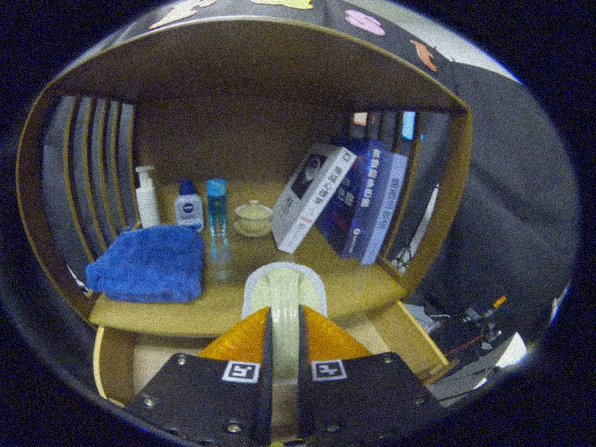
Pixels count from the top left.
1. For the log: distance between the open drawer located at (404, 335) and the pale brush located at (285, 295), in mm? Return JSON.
{"estimate_mm": 292}
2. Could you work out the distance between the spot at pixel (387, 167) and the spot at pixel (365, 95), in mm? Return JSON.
{"estimate_mm": 162}
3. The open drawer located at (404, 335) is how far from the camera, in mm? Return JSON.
{"estimate_mm": 274}
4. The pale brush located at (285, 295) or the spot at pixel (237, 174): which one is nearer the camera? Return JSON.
{"estimate": "pale brush located at (285, 295)"}
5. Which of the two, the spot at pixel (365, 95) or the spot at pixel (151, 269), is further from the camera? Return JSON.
{"estimate": "spot at pixel (365, 95)"}
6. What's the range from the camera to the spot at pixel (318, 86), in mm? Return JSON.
{"estimate_mm": 286}
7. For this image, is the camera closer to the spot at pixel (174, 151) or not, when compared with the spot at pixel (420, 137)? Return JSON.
{"estimate": false}
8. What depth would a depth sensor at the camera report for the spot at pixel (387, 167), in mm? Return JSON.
{"estimate_mm": 318}
